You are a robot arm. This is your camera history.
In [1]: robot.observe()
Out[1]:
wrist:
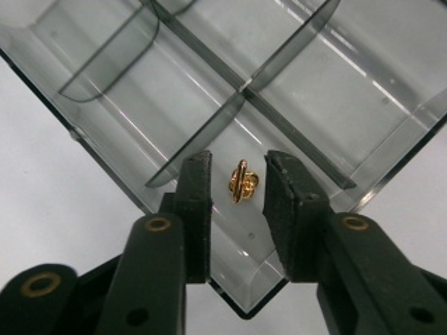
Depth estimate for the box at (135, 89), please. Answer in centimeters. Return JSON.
{"value_cm": 15.5}

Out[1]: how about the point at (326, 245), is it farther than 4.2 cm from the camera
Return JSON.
{"value": true}

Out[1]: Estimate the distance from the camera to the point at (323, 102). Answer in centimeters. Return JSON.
{"value_cm": 14.4}

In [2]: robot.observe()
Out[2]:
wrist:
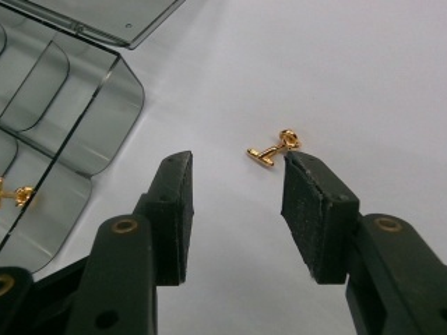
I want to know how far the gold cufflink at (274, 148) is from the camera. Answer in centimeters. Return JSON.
{"value_cm": 16.6}

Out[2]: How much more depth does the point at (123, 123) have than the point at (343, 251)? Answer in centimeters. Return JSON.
{"value_cm": 9.9}

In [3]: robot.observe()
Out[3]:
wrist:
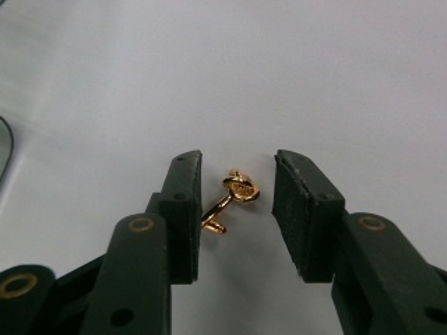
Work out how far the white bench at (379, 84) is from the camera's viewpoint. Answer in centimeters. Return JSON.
{"value_cm": 11.2}

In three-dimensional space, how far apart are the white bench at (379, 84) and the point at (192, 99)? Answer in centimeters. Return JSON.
{"value_cm": 7.0}

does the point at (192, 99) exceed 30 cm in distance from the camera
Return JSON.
{"value": false}

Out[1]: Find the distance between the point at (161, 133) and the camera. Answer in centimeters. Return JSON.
{"value_cm": 15.1}

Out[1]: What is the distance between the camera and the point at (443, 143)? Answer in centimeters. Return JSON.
{"value_cm": 13.8}

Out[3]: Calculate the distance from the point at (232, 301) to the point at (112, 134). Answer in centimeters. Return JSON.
{"value_cm": 7.8}

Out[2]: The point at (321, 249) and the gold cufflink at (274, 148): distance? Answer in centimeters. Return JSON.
{"value_cm": 9.7}

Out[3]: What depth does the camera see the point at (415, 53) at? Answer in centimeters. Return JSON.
{"value_cm": 11.2}

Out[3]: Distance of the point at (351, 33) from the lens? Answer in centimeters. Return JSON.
{"value_cm": 11.5}

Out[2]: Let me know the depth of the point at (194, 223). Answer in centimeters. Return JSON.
{"value_cm": 16.7}

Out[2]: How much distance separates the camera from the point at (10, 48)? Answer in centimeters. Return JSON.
{"value_cm": 21.1}

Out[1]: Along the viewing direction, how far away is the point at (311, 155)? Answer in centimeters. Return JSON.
{"value_cm": 14.2}

